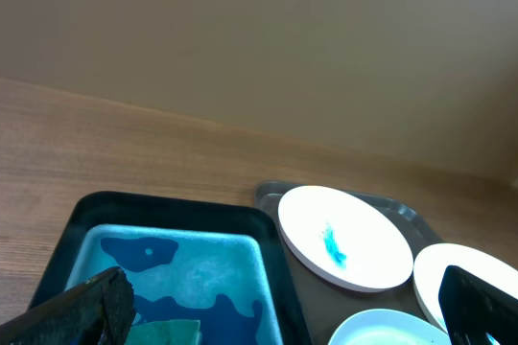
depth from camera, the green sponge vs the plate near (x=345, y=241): closer
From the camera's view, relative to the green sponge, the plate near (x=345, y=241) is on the right.
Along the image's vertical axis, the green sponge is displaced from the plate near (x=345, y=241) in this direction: down.
